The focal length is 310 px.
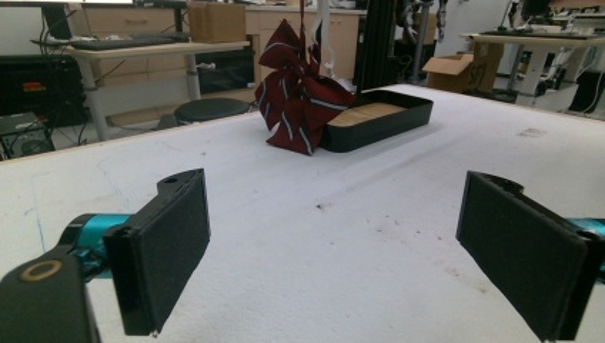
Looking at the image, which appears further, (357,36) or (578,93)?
(357,36)

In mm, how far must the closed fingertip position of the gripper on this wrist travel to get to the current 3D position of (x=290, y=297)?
82

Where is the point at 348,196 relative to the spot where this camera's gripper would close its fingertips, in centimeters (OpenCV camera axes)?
(2.9, 1.3, 14.7)

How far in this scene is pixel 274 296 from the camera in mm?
167

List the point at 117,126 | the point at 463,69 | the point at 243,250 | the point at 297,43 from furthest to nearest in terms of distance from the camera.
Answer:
the point at 117,126
the point at 463,69
the point at 297,43
the point at 243,250

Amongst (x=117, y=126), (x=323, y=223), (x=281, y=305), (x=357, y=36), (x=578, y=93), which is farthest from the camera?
(x=357, y=36)

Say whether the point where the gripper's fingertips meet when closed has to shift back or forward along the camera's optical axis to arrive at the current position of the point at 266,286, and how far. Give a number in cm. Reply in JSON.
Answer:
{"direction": "forward", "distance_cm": 5.9}

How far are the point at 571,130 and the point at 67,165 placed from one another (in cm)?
62.0

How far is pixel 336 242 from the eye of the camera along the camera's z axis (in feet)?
0.68

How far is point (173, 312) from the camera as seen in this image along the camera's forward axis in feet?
0.51

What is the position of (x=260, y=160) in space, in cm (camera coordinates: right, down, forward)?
(-4.3, -1.1, 31.8)

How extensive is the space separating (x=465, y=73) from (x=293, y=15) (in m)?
1.56

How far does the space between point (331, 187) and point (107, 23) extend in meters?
2.35

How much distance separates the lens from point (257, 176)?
0.29 m

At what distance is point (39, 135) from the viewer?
1.27 meters

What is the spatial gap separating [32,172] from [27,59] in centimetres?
229.3

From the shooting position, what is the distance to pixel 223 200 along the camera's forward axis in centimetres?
25.1

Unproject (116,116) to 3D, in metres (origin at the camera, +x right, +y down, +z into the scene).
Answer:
(-1.361, -0.402, 2.250)

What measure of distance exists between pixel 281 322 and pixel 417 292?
0.08 m

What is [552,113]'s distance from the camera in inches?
19.87

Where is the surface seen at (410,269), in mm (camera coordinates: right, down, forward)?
(65, 59, 186)

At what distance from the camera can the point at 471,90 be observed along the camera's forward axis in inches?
83.70

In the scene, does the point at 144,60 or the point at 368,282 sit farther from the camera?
the point at 144,60

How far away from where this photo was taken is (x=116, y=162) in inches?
12.17

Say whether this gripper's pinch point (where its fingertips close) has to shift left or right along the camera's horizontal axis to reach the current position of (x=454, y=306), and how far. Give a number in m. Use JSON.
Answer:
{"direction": "right", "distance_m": 0.071}

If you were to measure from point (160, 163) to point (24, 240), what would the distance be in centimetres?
12.6

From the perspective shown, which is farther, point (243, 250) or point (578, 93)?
point (578, 93)
